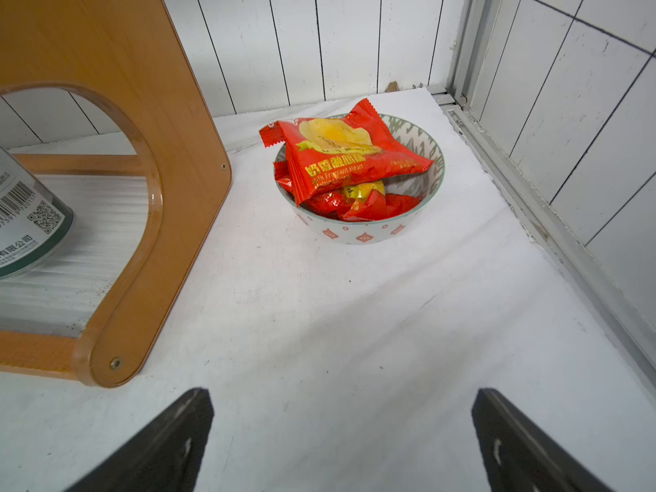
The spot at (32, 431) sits 6.4 inches from the camera.
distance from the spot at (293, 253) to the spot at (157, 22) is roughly 6.4 inches
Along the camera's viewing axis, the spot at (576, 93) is 9.2 inches out.
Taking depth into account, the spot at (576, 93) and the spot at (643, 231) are 4.9 inches apart.
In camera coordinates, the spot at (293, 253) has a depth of 8.8 inches.
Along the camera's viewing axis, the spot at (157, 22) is 7.0 inches out.
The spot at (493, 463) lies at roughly 3.5 inches from the camera.
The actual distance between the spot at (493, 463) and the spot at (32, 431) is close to 9.2 inches.
